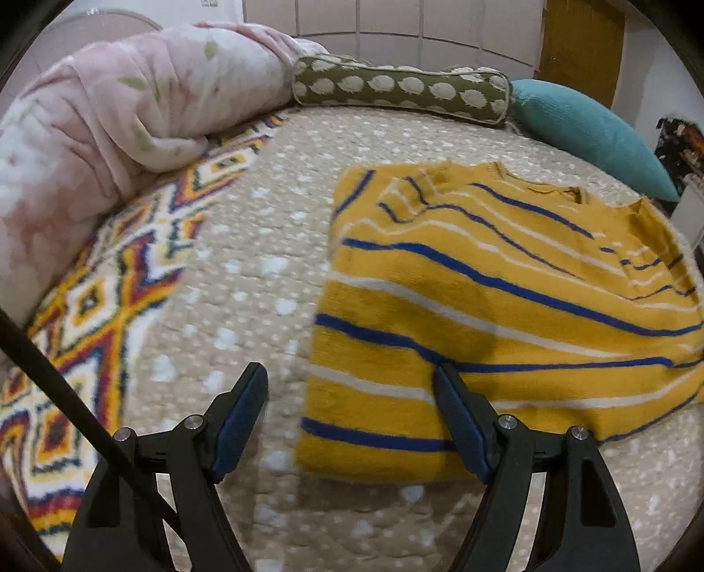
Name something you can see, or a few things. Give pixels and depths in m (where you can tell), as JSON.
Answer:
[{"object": "beige dotted quilt", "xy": [264, 246], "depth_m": 0.183}, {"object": "bunched pink comforter", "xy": [132, 110]}, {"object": "teal cushion", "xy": [590, 128]}, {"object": "yellow striped sweater", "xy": [484, 308], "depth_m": 0.112}, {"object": "patterned fleece blanket", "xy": [101, 308]}, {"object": "olive spotted bolster", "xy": [400, 88], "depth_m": 0.354}]

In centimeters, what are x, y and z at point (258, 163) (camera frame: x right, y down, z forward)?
(-10.6, -15.1, 27.2)

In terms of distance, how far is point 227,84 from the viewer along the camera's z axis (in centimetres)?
27.7

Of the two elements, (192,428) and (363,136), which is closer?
(192,428)

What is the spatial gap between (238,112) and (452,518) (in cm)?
54.1

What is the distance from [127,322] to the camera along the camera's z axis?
14.9cm

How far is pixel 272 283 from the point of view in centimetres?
16.3

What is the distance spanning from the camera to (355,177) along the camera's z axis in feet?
0.695

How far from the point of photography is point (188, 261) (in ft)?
0.575

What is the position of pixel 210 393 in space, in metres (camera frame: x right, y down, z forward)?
(-0.072, 0.050, 0.119)

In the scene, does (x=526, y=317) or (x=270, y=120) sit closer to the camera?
(x=526, y=317)

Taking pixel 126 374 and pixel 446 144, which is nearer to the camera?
pixel 126 374

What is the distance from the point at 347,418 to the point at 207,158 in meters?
0.385

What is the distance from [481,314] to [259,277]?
13.0 centimetres

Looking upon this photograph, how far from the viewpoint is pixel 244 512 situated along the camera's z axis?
0.275 ft

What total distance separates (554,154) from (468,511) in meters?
0.492

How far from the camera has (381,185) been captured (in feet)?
0.665

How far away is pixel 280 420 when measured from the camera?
114 mm
